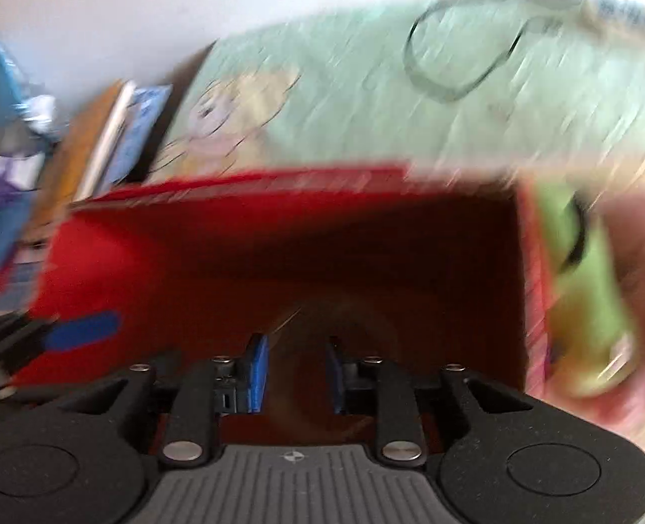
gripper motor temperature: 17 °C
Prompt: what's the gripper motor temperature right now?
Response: 17 °c

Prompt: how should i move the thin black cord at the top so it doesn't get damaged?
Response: lift it gently and keep it loosely looped, without yanking or kinking it.

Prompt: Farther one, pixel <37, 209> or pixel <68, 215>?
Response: Pixel <37, 209>.

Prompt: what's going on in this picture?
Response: a black gripper is held over an open red box, with a pale green surface showing a cartoon bear behind it and some clutter on either side.

